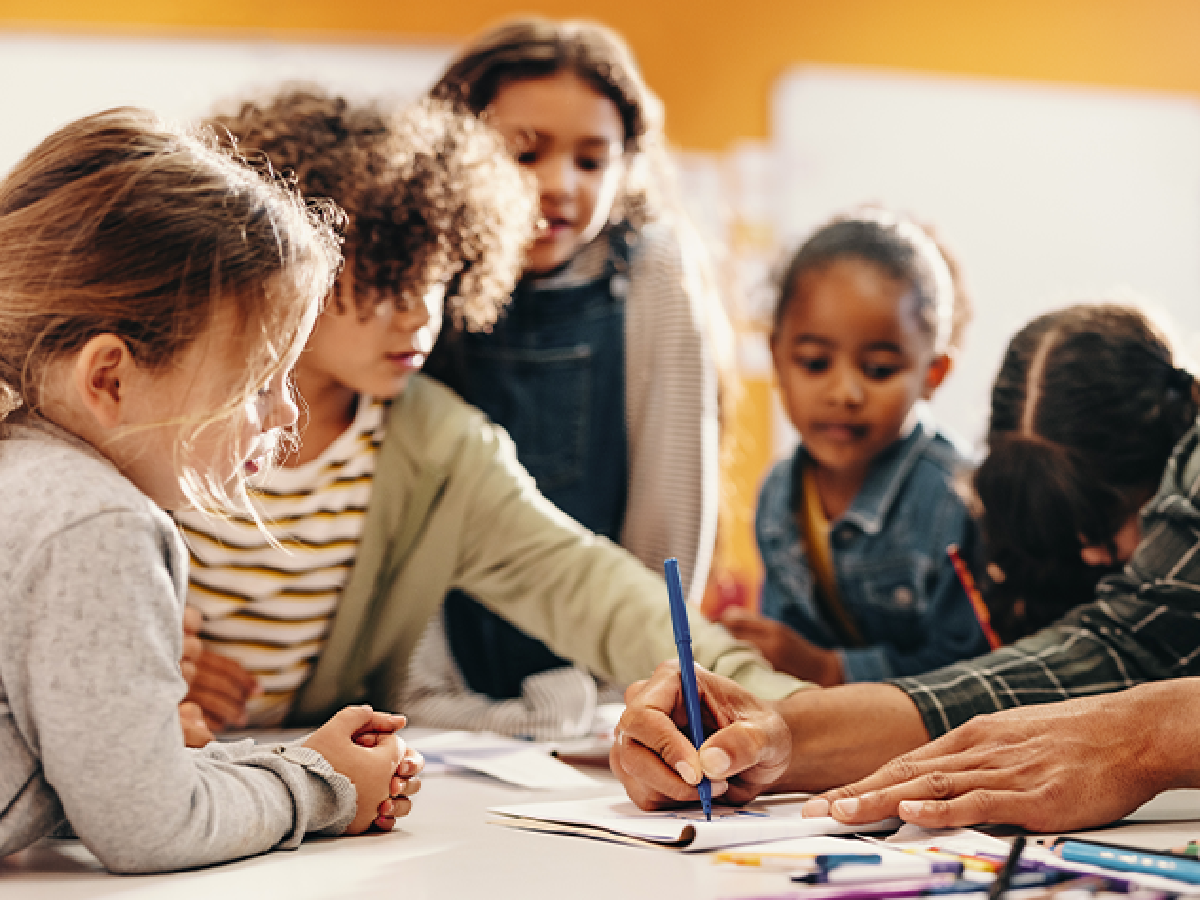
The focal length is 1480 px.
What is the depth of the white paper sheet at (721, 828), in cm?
102.1
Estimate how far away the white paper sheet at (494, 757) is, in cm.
130.4
